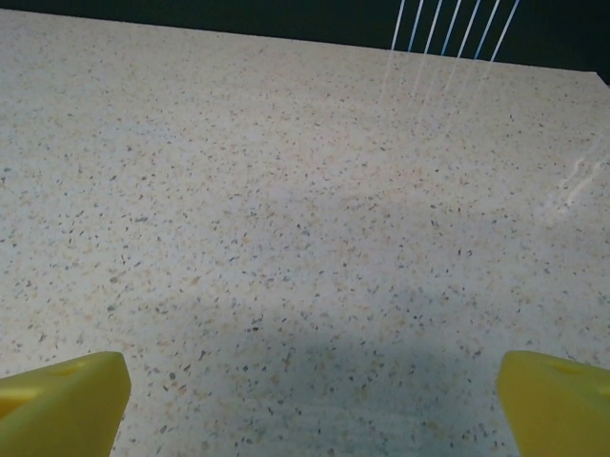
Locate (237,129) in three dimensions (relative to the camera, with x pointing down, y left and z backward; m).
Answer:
(-0.082, 0.055, -0.296)

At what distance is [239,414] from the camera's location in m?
0.161

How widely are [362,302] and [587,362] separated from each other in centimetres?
11.6

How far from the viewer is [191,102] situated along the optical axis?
1.044ft

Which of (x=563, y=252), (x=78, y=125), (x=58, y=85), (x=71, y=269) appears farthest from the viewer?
(x=58, y=85)

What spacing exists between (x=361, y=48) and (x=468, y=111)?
14.6 cm

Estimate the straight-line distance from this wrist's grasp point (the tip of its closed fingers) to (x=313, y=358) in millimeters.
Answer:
90

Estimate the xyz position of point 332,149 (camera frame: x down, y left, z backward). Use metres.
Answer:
(-0.063, -0.020, -0.286)

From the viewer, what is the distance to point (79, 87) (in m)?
0.323

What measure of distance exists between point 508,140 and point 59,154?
1.146 feet

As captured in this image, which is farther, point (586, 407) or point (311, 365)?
point (311, 365)

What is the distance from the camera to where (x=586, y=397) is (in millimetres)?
66

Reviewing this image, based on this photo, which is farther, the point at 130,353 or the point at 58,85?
the point at 58,85

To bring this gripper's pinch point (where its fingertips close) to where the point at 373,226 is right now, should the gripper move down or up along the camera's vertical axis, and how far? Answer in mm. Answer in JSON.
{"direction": "up", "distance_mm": 39}

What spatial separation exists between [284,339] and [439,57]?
14.42 inches

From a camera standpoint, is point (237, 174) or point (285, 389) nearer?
point (285, 389)

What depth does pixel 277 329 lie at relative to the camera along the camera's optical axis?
0.188 m

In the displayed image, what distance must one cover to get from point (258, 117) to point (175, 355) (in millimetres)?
205

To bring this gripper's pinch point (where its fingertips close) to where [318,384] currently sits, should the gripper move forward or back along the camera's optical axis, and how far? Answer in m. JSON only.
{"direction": "forward", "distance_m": 0.078}

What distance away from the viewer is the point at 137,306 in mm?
191

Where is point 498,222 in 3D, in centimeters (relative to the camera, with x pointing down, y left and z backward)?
(-0.7, -12.8, -24.7)

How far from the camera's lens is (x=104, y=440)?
85 mm

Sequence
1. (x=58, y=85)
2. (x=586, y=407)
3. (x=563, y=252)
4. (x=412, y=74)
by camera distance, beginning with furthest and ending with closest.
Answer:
(x=412, y=74), (x=58, y=85), (x=563, y=252), (x=586, y=407)

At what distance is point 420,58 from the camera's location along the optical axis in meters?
0.402

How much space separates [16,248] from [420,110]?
31.6 cm

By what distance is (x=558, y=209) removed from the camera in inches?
10.17

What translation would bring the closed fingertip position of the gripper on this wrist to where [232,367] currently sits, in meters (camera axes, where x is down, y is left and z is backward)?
(0.029, 0.036, -0.081)
